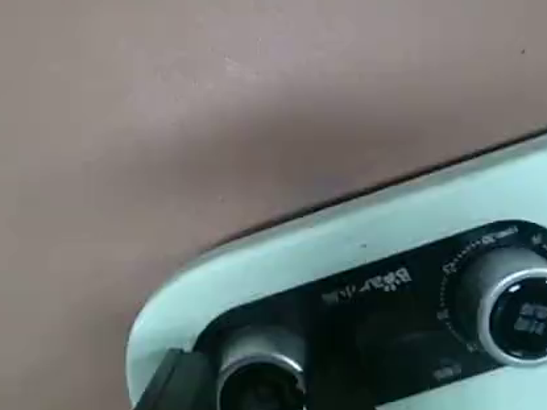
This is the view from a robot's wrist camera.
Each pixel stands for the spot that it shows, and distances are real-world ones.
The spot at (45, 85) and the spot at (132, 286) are 9.3 centimetres apart.
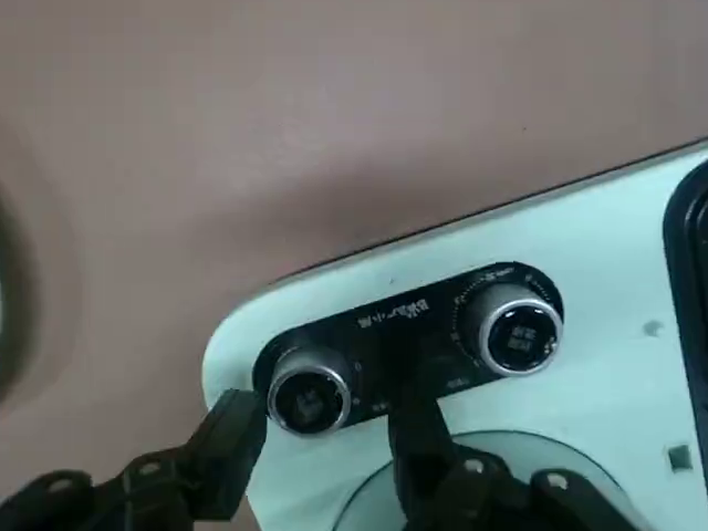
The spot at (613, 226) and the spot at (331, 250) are 13.1 centimetres apart.
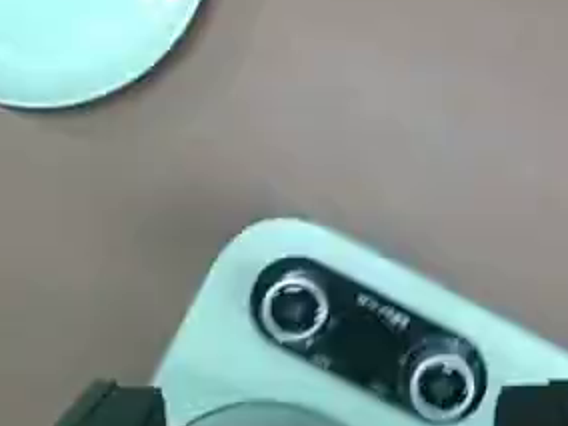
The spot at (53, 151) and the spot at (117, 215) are 5.5 centimetres apart.
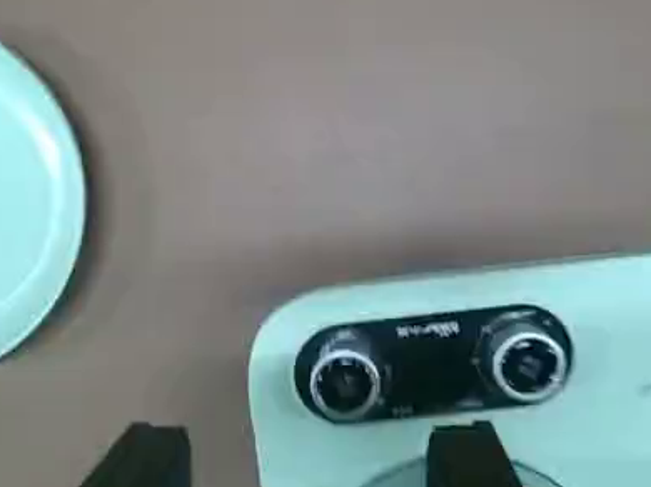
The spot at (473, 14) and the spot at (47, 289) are 28.4 centimetres apart.
